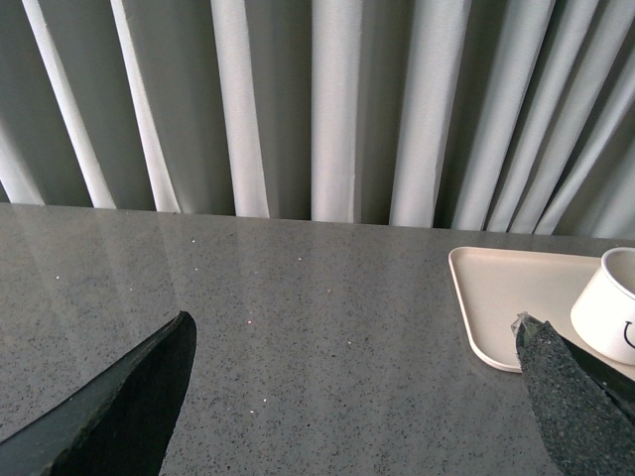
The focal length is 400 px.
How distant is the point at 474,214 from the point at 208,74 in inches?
18.07

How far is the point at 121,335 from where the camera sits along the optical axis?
0.433 metres

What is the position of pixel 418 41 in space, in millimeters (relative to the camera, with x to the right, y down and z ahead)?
(130, -260, 504)

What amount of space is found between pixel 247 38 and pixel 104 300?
37.1 cm

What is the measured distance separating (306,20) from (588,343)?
51.4cm

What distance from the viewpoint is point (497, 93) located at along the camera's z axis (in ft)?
1.685

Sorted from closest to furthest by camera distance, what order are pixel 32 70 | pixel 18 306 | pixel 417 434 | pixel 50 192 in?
pixel 417 434, pixel 18 306, pixel 32 70, pixel 50 192

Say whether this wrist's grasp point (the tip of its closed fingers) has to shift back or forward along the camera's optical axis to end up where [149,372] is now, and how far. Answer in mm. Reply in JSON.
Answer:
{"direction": "back", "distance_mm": 25}

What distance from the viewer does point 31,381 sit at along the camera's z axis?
38.1cm

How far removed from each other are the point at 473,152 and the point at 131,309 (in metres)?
0.510

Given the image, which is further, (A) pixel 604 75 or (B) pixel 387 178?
(B) pixel 387 178

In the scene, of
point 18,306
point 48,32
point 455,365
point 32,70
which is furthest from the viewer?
point 32,70

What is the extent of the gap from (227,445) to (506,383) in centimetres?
26.8

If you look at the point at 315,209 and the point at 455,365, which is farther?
the point at 315,209

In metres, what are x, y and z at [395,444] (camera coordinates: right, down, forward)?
(0.066, 0.169, 0.330)

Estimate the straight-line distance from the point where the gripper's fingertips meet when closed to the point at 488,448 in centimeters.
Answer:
30.4

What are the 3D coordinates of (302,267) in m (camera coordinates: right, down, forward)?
(-0.020, 0.032, 0.547)

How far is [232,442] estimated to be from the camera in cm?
32.8

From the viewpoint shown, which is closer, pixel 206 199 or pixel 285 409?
pixel 285 409

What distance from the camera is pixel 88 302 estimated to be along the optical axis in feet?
1.570

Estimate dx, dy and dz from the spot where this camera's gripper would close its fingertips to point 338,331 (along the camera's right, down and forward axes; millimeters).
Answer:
(16, 77, 339)

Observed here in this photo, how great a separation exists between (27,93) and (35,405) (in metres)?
0.504

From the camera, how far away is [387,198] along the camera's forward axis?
666mm

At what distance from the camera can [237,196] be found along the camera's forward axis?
660 millimetres

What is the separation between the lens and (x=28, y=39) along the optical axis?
1.884 feet

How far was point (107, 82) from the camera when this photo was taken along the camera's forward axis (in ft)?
1.929

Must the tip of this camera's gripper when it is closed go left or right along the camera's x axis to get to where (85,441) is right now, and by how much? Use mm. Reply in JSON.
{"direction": "left", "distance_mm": 44}
